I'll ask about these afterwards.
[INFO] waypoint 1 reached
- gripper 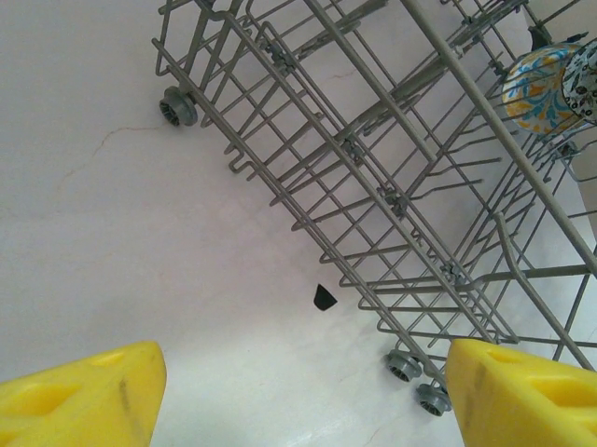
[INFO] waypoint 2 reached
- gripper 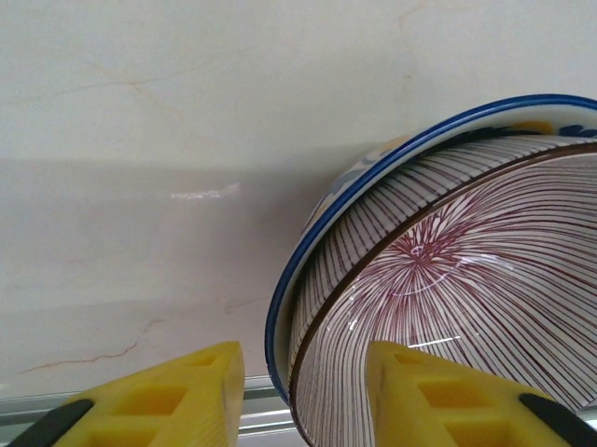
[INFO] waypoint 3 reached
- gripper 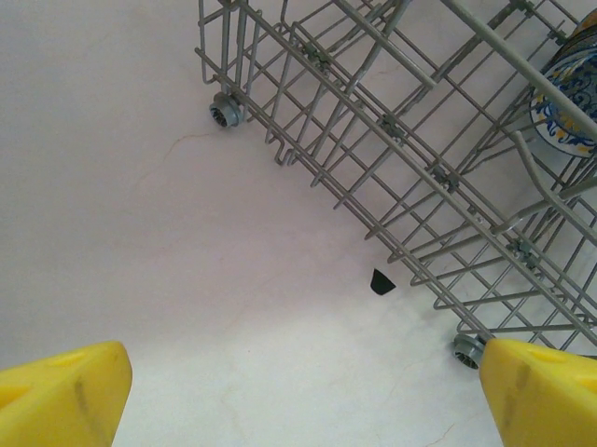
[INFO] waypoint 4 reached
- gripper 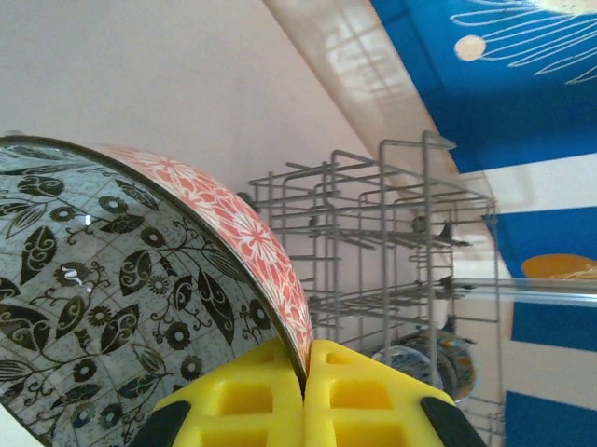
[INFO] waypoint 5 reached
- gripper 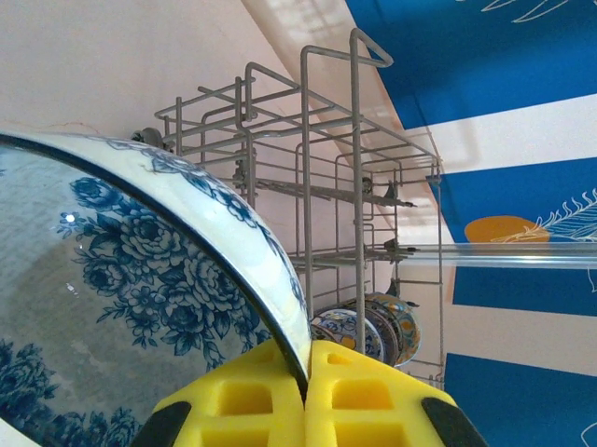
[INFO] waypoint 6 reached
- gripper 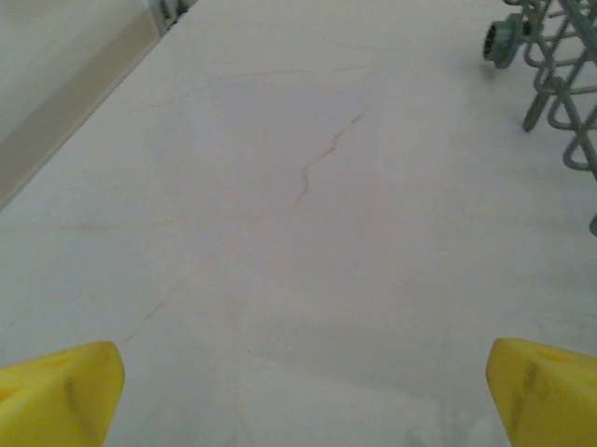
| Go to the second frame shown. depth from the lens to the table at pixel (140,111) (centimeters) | 11.1 |
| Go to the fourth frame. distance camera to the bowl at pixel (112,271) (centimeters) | 13.9 |
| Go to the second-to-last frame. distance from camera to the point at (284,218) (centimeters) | 52.1 |
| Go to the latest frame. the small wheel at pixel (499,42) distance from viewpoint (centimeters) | 26.3 |
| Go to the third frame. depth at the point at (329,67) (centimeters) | 38.6 |
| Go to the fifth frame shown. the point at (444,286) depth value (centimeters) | 86.5 |
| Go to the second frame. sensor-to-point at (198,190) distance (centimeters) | 12.7 |
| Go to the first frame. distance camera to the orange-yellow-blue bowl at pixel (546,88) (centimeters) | 43.9 |
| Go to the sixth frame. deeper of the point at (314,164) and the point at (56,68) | point at (56,68) |
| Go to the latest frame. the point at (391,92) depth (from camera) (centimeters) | 27.2 |
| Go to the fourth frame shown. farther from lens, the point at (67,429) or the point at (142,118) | point at (142,118) |
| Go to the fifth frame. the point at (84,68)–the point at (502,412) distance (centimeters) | 83.4 |
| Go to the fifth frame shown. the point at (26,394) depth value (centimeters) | 11.9 |
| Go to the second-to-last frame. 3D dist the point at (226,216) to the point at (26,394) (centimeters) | 10.6 |
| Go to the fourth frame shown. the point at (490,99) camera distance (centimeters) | 51.6 |
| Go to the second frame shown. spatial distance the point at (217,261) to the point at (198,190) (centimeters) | 3.1 |
